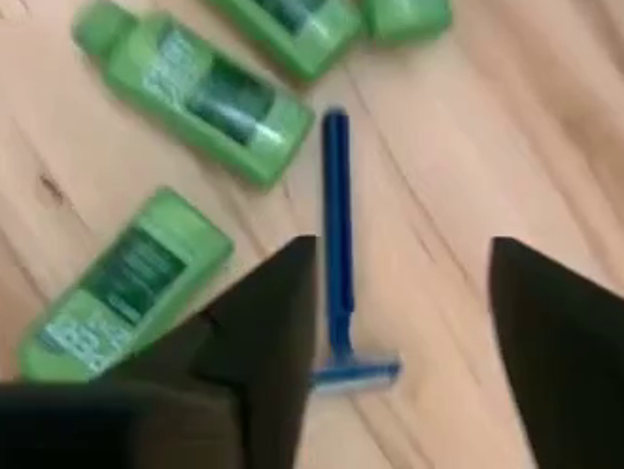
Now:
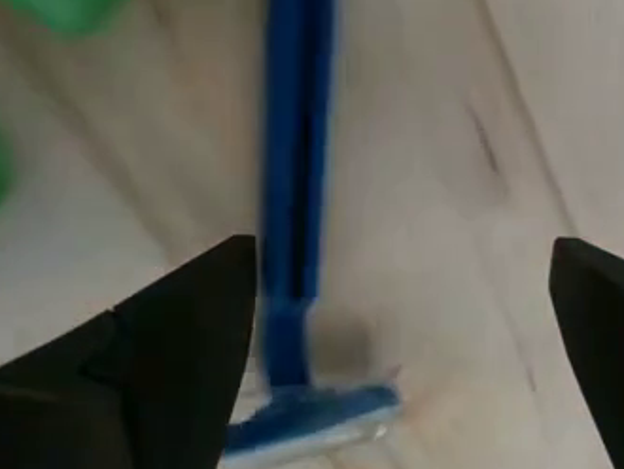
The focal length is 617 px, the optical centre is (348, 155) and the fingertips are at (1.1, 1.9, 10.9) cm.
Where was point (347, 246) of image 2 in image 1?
[365, 282]
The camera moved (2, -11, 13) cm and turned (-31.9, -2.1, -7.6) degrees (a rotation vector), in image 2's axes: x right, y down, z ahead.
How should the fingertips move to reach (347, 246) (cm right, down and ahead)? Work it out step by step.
Match in image 1: (365, 282)
Lens distortion: small
Without the rotation = (365, 282) rotated by (31.9, 2.1, 7.6) degrees = (396, -69)
Parallax in y = -69 − 246 = -315 px
Pixels from centre = -69 − 155 = -224 px
Depth = (focal length × move down − pixels from centre × move ahead) ÷ parallax = (617 × (-11) − (-224) × 13) ÷ (-315) = (-6787 − (-2912)) ÷ (-315) = -3875 ÷ (-315) = 12.3 cm
Right of the camera = (x − centre x) × depth ÷ focal length = (347 − 348) × 12.3 ÷ 617 = 0.0 cm
Down from the camera = (y − centre y) × depth ÷ focal length = (246 − 155) × 12.3 ÷ 617 = 1.8 cm
From the fingertips = (right, down, depth) − fingertips = (0.0, 1.8, 12.3) − (1.1, 1.9, 10.9) = (-1.1, -0.1, 1.4) cm
Between the fingers? maybe
